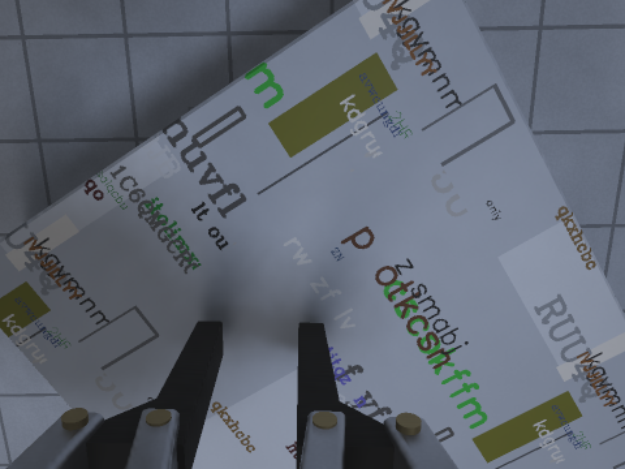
From where the picture was taken, the box located at x=356, y=237 is about 13.9cm away.
The z-distance from the camera to the point at x=516, y=392 is 15.3cm.
The point at x=572, y=31 appears at a camera distance of 16.4cm.
The point at x=425, y=149 has a depth from the camera of 13.3cm.
